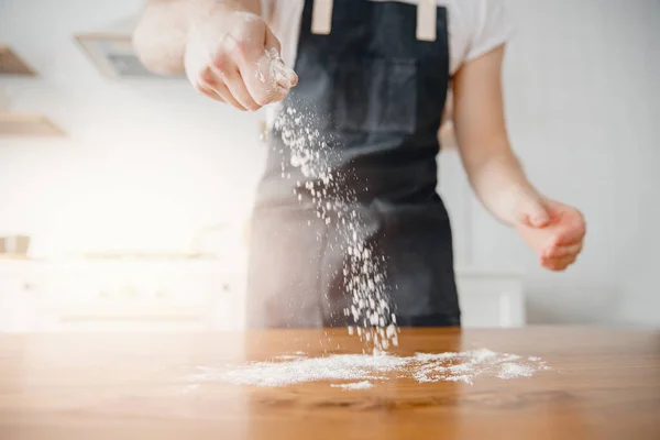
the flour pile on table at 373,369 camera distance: 1.06 meters
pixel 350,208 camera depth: 1.54 meters
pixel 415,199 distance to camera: 1.59 meters
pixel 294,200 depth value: 1.56 meters
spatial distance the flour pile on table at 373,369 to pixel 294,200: 0.55 meters
